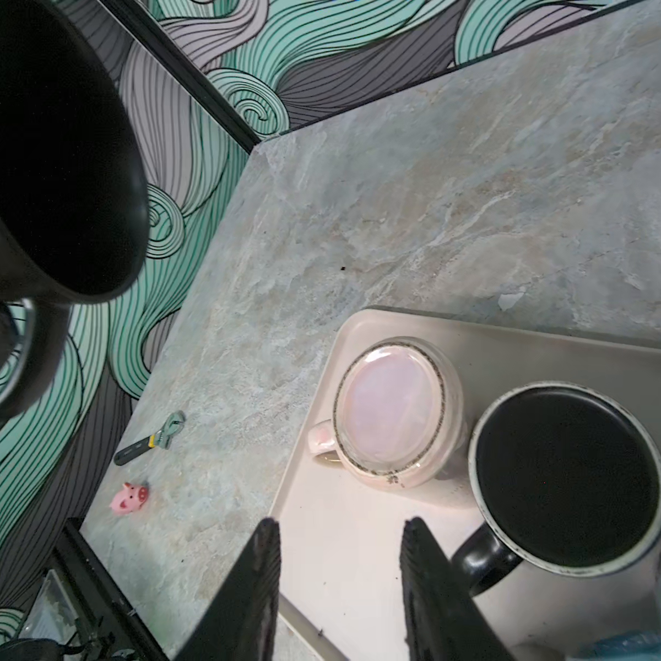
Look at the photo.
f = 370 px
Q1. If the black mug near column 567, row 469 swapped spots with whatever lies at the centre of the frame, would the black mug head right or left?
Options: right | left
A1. left

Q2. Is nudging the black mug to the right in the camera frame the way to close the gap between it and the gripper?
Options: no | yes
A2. no

